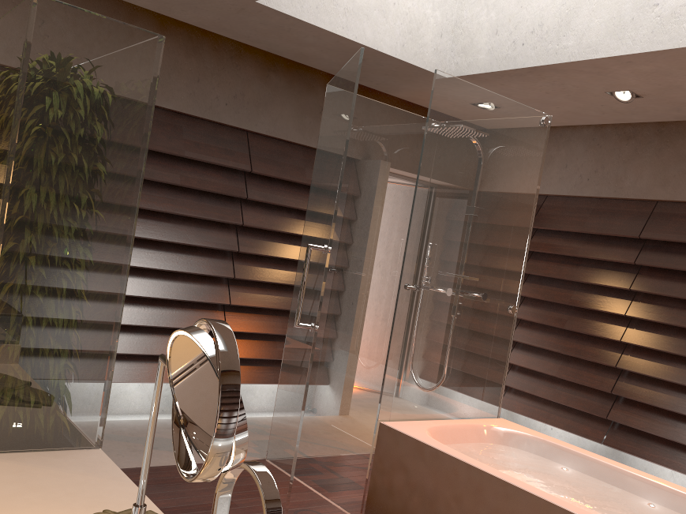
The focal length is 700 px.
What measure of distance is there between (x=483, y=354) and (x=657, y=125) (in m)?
2.50

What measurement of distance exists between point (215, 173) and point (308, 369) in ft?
6.90

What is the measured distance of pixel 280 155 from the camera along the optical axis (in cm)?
516

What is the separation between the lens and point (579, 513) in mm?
2457

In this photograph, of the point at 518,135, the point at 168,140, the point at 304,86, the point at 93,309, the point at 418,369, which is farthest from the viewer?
the point at 304,86

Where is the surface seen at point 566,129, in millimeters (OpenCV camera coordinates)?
(1819, -1034, 5686)

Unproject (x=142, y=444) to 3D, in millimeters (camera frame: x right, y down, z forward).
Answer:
(-1141, 1070, 3985)

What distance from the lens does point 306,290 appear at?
3593 mm

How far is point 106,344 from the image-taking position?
2.01 meters

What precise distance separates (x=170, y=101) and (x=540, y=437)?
308 cm

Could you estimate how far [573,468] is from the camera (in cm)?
336

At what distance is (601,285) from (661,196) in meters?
0.76

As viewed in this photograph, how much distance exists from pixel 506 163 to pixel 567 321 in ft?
7.09

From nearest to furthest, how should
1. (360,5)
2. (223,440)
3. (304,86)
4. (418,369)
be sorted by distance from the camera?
(223,440)
(418,369)
(360,5)
(304,86)

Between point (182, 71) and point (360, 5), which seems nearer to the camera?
point (360, 5)

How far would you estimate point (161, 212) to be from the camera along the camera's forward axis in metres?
4.68

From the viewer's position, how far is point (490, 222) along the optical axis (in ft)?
12.0

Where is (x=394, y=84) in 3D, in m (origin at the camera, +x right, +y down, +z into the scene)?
(0.37, -1.23, 5.01)

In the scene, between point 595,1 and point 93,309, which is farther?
point 595,1

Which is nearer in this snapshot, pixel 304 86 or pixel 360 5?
pixel 360 5

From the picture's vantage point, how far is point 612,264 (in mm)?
5210

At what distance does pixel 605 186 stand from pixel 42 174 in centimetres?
447

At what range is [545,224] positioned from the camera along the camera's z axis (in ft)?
18.5
